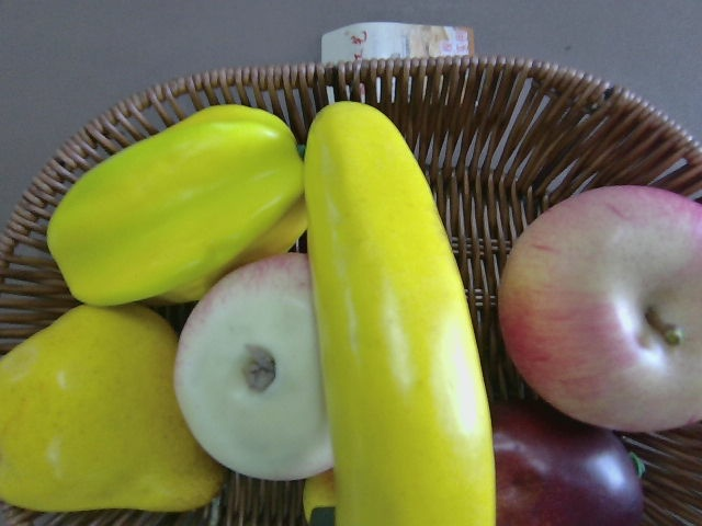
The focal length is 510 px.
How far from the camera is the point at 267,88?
0.665 feet

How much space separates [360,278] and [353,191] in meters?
0.025

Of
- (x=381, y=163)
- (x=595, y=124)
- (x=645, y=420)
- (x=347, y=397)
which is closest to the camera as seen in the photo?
(x=347, y=397)

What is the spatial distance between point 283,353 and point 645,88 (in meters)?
0.207

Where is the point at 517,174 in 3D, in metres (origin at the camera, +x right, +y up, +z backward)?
(0.074, 0.039, -0.228)

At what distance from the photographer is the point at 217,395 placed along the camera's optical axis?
0.525ft

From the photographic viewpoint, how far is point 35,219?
209 mm

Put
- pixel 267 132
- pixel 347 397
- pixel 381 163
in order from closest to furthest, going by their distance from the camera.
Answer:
pixel 347 397 → pixel 381 163 → pixel 267 132

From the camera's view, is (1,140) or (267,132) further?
(1,140)

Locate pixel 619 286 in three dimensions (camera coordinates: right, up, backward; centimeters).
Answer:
(8.0, -0.8, -15.2)

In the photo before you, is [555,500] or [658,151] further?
[658,151]

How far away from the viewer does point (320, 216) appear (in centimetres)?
13.2

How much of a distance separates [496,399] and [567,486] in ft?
0.178

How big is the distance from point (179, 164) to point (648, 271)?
153 millimetres

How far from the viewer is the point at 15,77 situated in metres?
0.256

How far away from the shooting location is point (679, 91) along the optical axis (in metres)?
0.234

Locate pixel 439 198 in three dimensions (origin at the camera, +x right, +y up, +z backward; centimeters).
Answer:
(3.9, 2.8, -23.0)

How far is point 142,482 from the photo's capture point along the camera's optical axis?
0.176m

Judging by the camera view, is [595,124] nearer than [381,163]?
No

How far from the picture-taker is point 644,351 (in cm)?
15.1

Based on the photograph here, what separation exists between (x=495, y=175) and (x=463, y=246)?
0.113 feet

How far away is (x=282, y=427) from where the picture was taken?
0.157 m
